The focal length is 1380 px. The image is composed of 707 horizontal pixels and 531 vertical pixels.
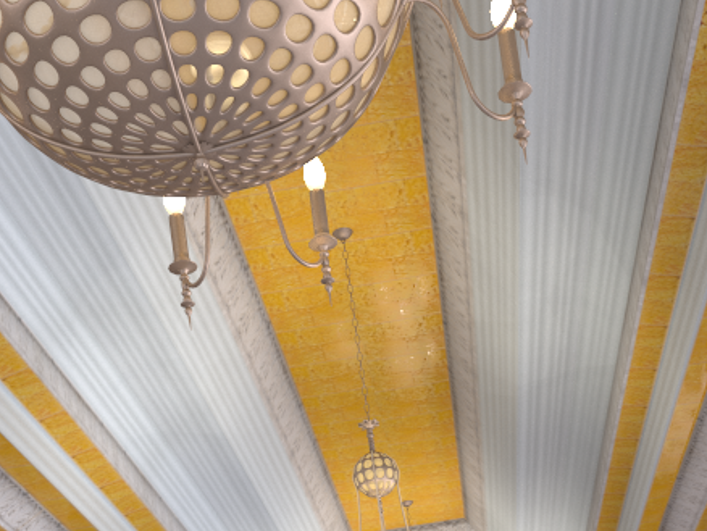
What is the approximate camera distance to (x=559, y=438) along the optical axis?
8056mm

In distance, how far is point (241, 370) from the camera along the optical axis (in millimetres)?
7354

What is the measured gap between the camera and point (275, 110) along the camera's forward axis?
7.52 ft

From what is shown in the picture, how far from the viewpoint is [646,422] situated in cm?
701

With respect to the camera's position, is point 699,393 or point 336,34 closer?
point 336,34

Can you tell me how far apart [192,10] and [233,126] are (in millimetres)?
195

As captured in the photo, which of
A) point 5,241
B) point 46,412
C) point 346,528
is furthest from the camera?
point 346,528

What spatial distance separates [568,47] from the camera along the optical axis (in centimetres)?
498

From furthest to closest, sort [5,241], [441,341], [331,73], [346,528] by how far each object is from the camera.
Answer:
[346,528]
[441,341]
[5,241]
[331,73]

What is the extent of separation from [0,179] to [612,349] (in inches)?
116

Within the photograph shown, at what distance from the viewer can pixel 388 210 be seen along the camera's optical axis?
6.70 m

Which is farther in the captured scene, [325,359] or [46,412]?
[325,359]

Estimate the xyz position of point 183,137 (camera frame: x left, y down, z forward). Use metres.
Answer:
(0.26, -0.18, 2.29)

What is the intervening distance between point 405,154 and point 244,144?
13.2ft

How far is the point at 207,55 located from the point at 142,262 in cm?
380

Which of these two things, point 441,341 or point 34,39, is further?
point 441,341

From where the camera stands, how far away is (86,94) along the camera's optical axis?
223 cm

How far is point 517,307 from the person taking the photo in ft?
21.6

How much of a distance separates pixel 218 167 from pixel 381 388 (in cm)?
610

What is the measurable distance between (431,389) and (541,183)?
3022mm

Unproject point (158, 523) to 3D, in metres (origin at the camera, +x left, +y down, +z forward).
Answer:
(1.06, 1.33, 7.52)

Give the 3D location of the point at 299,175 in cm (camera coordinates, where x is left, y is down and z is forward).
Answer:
(23, -35, 636)

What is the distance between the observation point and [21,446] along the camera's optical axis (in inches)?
232
